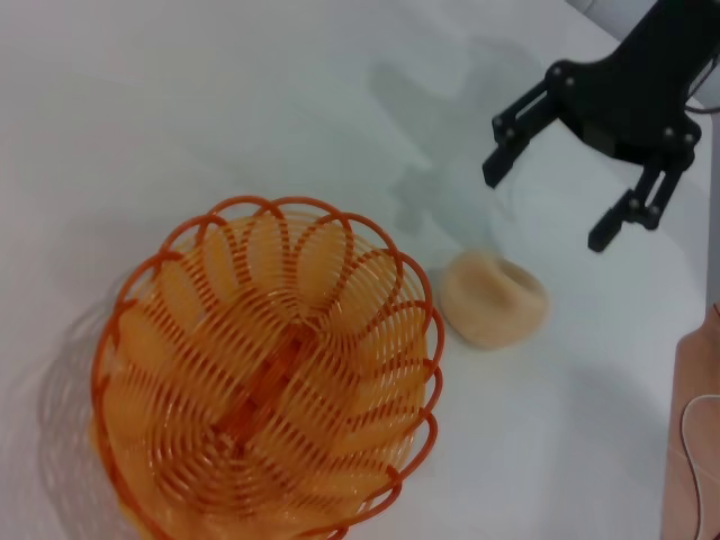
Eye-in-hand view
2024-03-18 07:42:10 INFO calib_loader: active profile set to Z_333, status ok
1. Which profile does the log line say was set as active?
Z_333
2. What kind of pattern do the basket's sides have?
They have a woven pattern of thin strands, with looped shapes around the rim.
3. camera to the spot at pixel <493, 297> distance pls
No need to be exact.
Approx. 37 cm
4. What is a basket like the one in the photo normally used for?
It is normally used for holding or serving things such as bread or fruit.
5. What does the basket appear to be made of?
It appears to be made of plastic.
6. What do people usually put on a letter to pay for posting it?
A postage stamp
